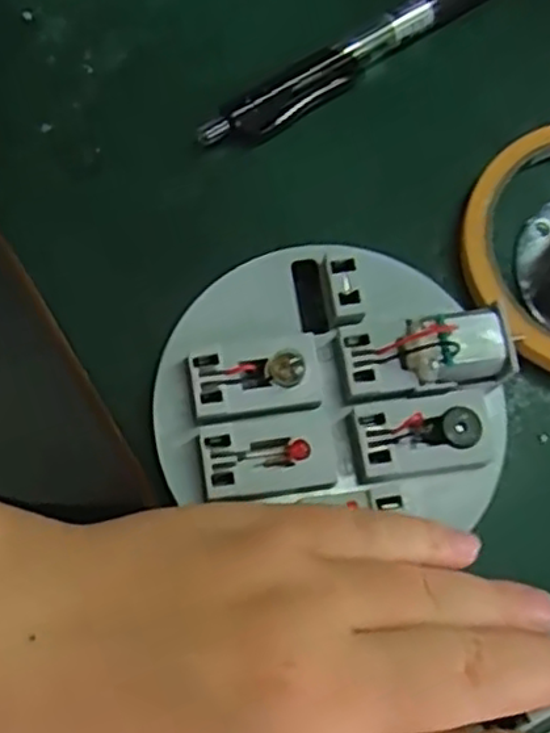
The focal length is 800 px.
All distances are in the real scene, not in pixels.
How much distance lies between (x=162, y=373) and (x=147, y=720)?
4.10 inches

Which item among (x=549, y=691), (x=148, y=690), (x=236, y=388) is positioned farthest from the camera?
(x=236, y=388)

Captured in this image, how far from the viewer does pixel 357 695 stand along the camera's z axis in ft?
0.56

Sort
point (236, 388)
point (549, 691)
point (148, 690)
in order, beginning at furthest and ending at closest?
point (236, 388), point (549, 691), point (148, 690)

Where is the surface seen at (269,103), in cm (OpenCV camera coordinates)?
(-0.2, -8.8, 27.1)

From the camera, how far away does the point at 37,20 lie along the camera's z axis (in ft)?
0.91

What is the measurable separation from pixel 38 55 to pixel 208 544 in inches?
7.38

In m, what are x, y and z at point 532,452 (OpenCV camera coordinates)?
(0.080, 0.027, 0.253)

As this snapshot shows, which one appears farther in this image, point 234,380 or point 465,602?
point 234,380

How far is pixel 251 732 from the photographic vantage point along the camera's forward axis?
163 mm

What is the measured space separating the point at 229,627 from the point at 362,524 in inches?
1.89

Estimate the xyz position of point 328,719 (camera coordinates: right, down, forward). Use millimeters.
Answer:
(11, 73, 166)

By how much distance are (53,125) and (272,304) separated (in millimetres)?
100

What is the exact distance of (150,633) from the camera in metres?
0.17

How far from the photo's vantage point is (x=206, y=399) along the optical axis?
22.8 centimetres

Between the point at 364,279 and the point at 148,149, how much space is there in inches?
3.63

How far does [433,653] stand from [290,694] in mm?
36

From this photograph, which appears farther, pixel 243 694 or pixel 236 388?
pixel 236 388

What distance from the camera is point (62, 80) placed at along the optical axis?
277 millimetres

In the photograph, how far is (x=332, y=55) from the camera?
0.28 meters

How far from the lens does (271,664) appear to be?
0.17 m

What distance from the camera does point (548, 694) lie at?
0.19m
